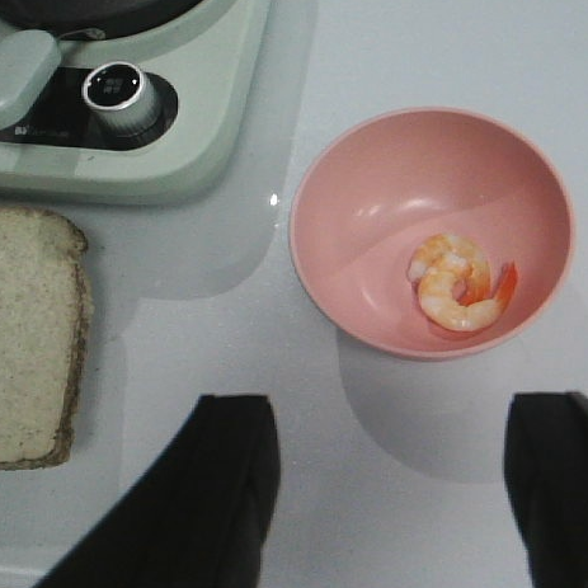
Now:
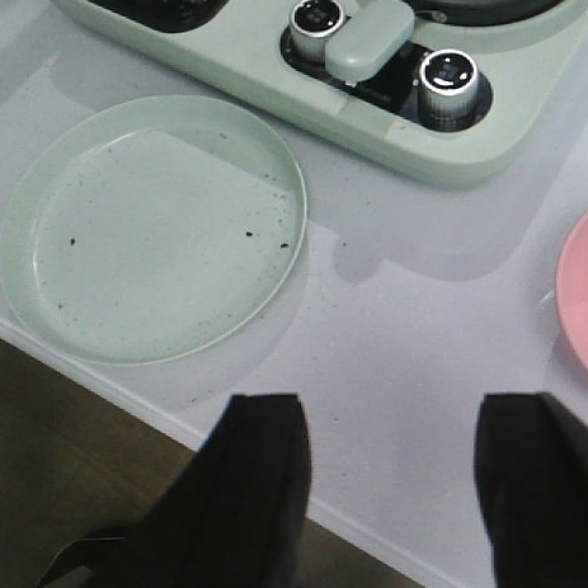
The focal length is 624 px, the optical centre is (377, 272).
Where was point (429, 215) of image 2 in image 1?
[174, 236]
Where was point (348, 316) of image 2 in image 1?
[118, 374]
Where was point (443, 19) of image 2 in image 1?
[102, 35]
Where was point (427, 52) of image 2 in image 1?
[89, 73]
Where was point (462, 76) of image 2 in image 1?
[131, 85]
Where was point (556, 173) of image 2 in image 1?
[289, 150]
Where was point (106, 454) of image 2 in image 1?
out of view
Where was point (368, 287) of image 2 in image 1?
[131, 334]
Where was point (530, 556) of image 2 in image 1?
on the gripper
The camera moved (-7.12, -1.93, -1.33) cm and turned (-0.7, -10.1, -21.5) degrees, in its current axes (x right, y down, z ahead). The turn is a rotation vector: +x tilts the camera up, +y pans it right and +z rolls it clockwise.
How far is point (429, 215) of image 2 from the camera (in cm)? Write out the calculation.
Match in image 1: (174, 236)
Lens distortion: small
Without the rotation = (174, 236) rotated by (0.7, 10.1, 21.5) degrees = (315, 181)
Disparity in x = 315 - 429 = -114 px
Pixels from centre = 315 - 377 = -62 px
Depth = (focal length × move right - pixels from centre × move ahead) / disparity = (624 × (-7.12) - (-62) × (-1.33)) / (-114) = (-4442.88 - 82.46) / (-114) = -4525.34 / (-114) = 39.7 cm
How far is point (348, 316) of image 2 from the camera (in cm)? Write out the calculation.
Match in image 1: (118, 374)
Lens distortion: small
Without the rotation = (118, 374) rotated by (0.7, 10.1, 21.5) degrees = (221, 284)
Disparity in x = 221 - 348 = -127 px
Pixels from centre = 221 - 377 = -156 px
Depth = (focal length × move right - pixels from centre × move ahead) / disparity = (624 × (-7.12) - (-156) × (-1.33)) / (-127) = (-4442.88 - 207.48) / (-127) = -4650.36 / (-127) = 36.6 cm
